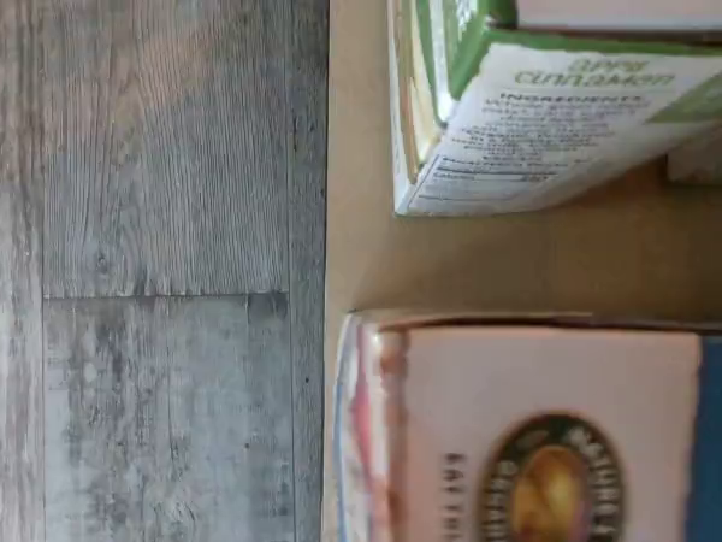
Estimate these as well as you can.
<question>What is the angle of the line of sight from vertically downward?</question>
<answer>4°.</answer>
